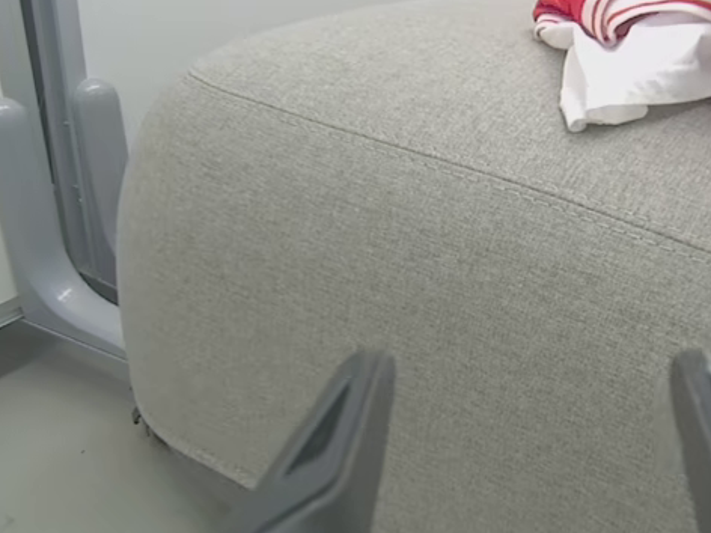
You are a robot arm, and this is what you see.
Question: Tell me the distance between the camera and point x=74, y=103.
Answer: roughly 0.691 m

Question: From this vantage point, how far off is point x=621, y=335?
Answer: roughly 0.265 m

Question: What depth does the camera see point x=183, y=437 at?
Answer: roughly 0.472 m

Question: how far is point x=208, y=390 from point x=183, y=437 in real life
Answer: roughly 0.054 m

Question: Say whether point x=42, y=375 sits closer to the lens than point x=208, y=390 does. Write 1 for yes and 0 for no.
Answer: 0

